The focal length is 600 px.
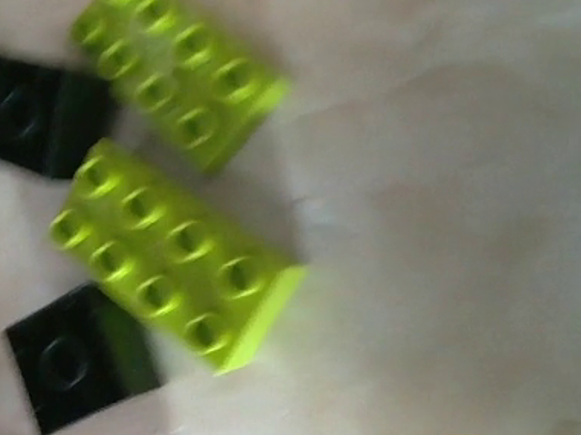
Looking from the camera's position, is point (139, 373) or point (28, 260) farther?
point (28, 260)

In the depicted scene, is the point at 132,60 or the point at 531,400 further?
the point at 132,60

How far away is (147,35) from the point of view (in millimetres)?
164

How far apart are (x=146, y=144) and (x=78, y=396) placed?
0.242 ft

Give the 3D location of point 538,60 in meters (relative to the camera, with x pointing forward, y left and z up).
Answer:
(0.147, -0.057, 0.036)

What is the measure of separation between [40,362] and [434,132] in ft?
0.385

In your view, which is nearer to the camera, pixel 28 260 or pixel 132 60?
pixel 132 60

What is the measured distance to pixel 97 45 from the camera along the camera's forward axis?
17.0 centimetres

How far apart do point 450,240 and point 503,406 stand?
40 millimetres

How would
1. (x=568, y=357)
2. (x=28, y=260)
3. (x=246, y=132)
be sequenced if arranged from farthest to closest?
(x=28, y=260) > (x=246, y=132) > (x=568, y=357)

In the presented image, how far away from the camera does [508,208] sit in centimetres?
14.6

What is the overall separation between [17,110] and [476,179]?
0.399ft

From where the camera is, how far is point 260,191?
0.164 m

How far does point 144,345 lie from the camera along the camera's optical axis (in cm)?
16.3

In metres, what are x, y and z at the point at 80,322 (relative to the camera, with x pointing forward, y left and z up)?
(0.150, 0.055, -0.027)

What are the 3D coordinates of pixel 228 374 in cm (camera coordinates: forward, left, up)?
(16.1, 1.7, -4.3)

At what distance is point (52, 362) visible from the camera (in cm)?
15.1

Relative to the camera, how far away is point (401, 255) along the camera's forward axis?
0.152m

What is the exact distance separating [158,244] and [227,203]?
0.085ft

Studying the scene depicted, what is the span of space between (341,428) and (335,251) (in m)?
0.045

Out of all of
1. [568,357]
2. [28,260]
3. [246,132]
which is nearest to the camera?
[568,357]

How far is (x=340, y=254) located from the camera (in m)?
0.156

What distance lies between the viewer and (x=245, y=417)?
159mm
